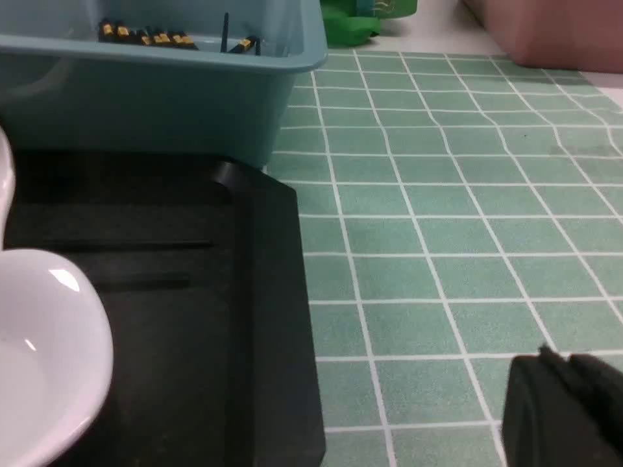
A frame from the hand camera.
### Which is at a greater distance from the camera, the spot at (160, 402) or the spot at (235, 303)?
spot at (235, 303)

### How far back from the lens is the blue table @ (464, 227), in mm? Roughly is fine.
362

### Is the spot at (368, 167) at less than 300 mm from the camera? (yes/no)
No

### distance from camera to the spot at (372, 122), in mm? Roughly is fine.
471

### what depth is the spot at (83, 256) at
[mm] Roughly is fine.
330

